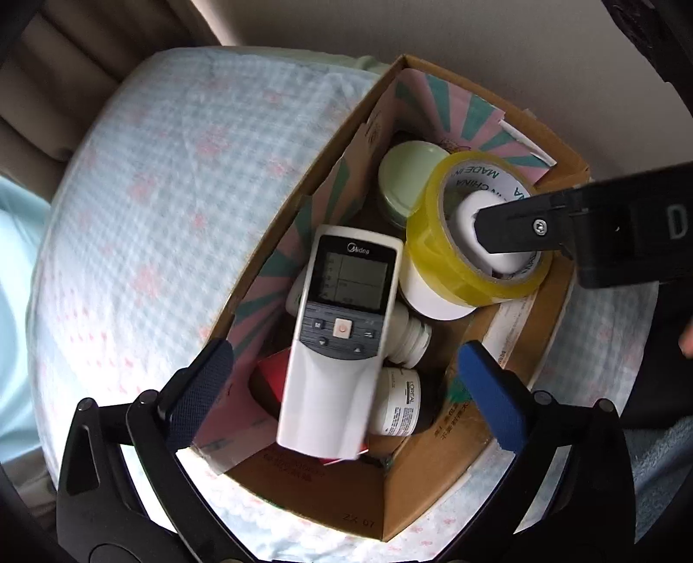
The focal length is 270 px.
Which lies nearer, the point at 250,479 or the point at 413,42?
the point at 250,479

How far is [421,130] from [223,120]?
0.224 metres

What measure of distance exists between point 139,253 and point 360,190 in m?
0.260

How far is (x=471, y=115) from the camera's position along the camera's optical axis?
0.543ft

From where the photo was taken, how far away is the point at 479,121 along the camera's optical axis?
0.544ft

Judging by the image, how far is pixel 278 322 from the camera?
0.211 m

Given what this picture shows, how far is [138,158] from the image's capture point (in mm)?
261

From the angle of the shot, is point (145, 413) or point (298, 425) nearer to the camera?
point (145, 413)

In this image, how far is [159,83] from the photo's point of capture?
0.279m

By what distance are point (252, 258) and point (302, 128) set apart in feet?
0.580

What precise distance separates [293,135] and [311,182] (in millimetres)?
139

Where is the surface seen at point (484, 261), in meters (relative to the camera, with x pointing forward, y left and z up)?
(0.136, -0.077, 0.002)

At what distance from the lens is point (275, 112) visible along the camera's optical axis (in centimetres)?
25.5

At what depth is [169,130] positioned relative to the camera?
0.263 meters

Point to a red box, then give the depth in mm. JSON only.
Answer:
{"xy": [271, 372], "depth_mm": 181}

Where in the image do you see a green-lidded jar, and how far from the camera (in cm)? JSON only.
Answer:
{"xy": [407, 173], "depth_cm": 19.2}

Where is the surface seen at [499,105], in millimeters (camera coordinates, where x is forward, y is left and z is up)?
(140, -107, 113)

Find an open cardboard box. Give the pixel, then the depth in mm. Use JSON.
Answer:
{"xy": [277, 259], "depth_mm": 154}

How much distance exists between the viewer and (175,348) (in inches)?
9.00

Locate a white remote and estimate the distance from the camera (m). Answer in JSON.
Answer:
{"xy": [341, 338], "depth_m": 0.161}

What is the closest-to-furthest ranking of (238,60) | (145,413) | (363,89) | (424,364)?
(145,413) < (424,364) < (363,89) < (238,60)

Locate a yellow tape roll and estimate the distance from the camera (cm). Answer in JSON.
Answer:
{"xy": [433, 242], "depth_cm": 13.6}
